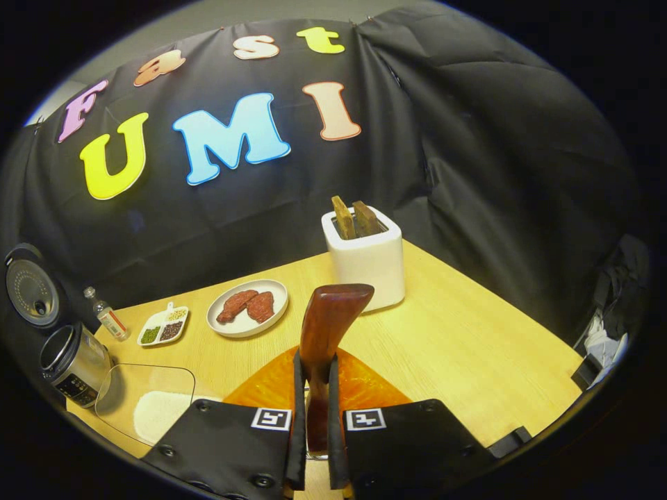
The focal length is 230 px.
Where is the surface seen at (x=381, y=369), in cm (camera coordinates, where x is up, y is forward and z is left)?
(-19.7, 27.9, -7.4)

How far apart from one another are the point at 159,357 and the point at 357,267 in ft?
1.676

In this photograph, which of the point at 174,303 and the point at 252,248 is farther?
the point at 252,248

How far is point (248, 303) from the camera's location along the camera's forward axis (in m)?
0.491

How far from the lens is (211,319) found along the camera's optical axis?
17.55 inches

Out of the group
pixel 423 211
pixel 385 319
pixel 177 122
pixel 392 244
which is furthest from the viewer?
pixel 423 211

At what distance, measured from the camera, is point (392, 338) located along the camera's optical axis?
13.06 inches

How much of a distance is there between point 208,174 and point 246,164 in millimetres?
136

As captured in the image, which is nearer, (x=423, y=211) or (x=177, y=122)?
(x=177, y=122)

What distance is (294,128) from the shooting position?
652 mm

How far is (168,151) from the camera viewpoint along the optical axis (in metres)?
0.531

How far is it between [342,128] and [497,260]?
761 mm

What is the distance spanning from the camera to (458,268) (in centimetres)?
75.4

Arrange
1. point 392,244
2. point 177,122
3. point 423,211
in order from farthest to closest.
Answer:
point 423,211 > point 177,122 > point 392,244

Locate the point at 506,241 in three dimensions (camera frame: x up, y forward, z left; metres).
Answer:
(0.037, 0.589, -0.593)

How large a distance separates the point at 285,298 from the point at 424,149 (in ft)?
2.662

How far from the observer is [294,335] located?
387mm

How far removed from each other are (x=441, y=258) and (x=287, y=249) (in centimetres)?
60.6

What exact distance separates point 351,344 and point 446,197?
69.5cm

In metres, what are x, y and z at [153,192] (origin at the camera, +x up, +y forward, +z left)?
(0.233, 0.556, 0.618)

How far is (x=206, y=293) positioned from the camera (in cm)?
60.0

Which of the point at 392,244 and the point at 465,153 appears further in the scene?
the point at 465,153

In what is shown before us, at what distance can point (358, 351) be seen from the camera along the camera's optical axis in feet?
1.055
